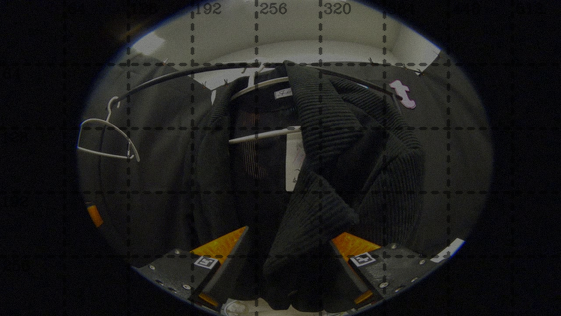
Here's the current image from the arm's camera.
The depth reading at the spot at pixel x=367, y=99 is 4.7 in.
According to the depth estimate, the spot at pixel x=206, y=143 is 6.9 in from the camera.
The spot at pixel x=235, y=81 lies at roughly 7.9 in from the camera.
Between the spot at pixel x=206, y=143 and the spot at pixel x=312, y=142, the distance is 5.8 in.
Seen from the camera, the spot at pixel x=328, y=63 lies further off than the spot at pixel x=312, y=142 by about 27.6 in.
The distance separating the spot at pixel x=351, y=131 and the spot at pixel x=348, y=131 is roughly 0.1 in.
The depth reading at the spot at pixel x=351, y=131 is 3.6 in.
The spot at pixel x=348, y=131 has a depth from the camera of 3.6 in.
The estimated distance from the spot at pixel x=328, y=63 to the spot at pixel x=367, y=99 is 42.3 in.
